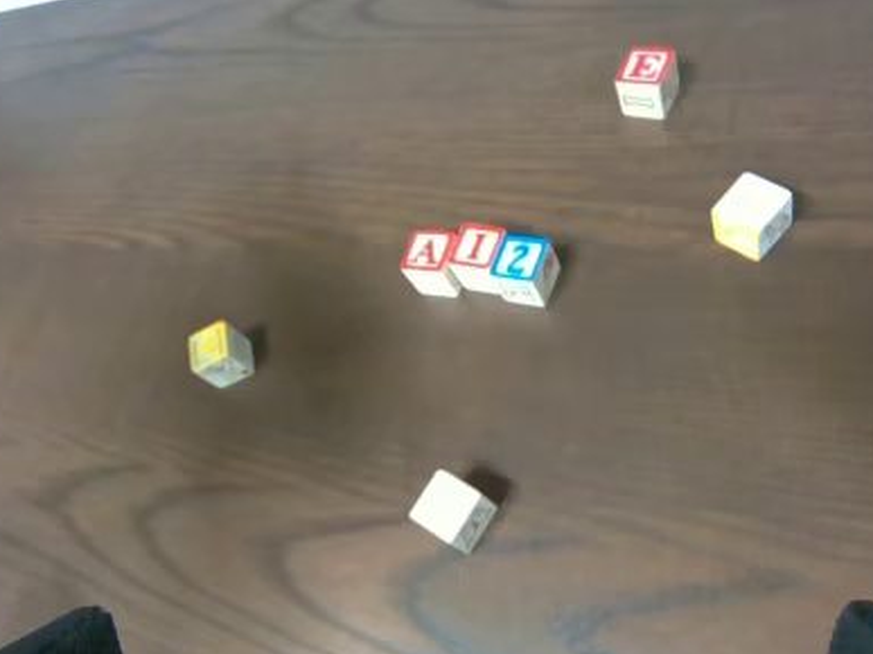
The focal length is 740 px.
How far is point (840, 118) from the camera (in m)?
0.42
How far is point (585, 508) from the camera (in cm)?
38.9
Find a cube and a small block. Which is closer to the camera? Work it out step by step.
Cube: pixel (754, 206), depth ≈ 39.0 cm
Small block: pixel (224, 359), depth ≈ 48.8 cm
Compare the depths: 39.0 < 48.8
Answer: cube
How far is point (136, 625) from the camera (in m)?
0.46
